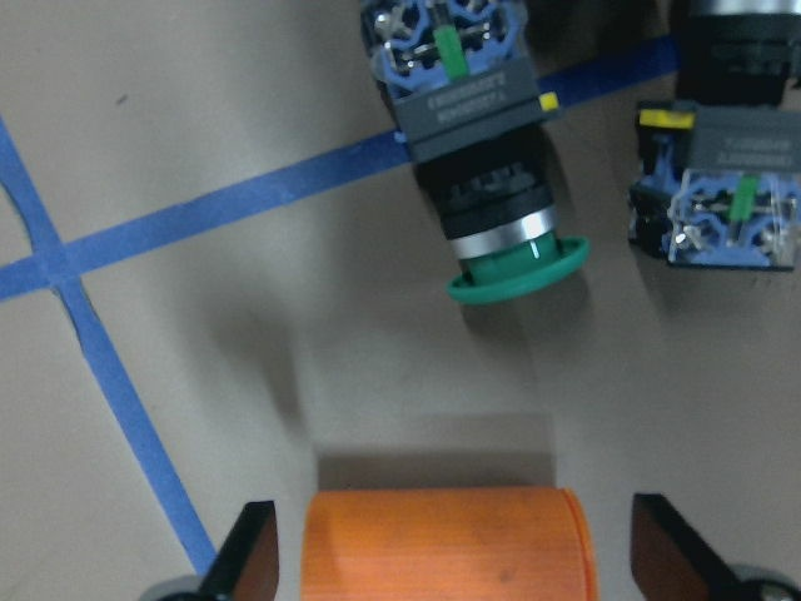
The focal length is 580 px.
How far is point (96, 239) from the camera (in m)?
0.169
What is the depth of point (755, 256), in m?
0.146
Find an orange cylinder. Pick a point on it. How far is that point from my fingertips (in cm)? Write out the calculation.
Where the fingertips would meet: pixel (448, 511), depth ≈ 16.0 cm
Orange cylinder: pixel (471, 544), depth ≈ 16.1 cm
Forward = object depth − fingertip depth = 16.1 − 16.0 = 0.1 cm
Right of the fingertips ≈ 0.6 cm
Down from the fingertips ≈ 0.9 cm
Distance = √(forward² + right² + down²) = √(0.1² + 0.6² + 0.9²) = 1.1 cm
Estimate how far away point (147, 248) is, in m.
0.170
